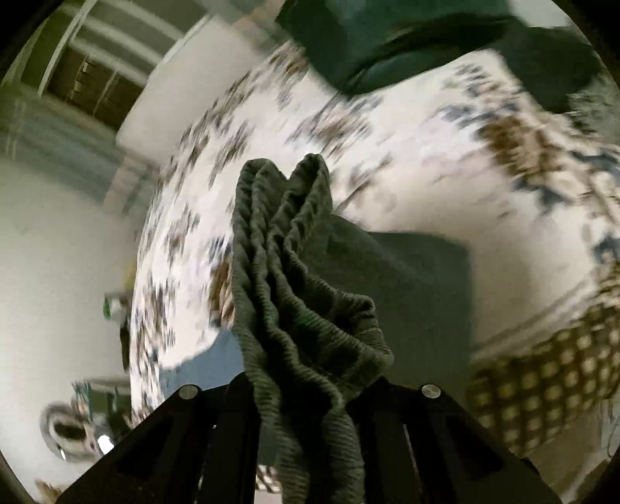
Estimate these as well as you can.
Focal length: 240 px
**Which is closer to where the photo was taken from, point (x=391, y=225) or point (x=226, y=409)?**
Point (x=226, y=409)

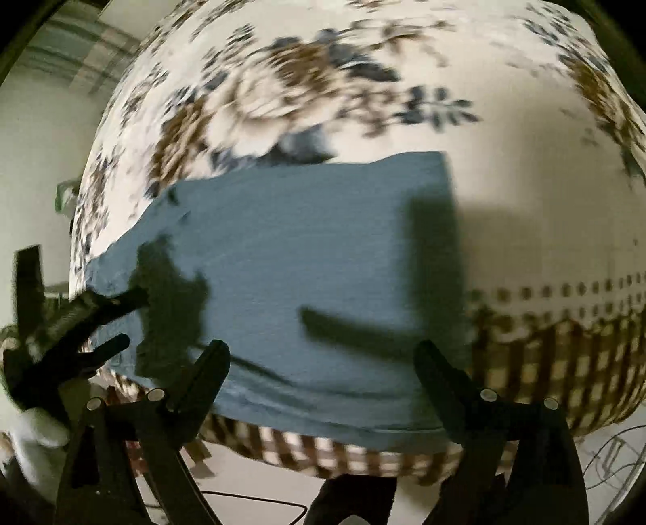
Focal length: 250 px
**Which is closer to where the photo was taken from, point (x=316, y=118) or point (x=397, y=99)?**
Point (x=397, y=99)

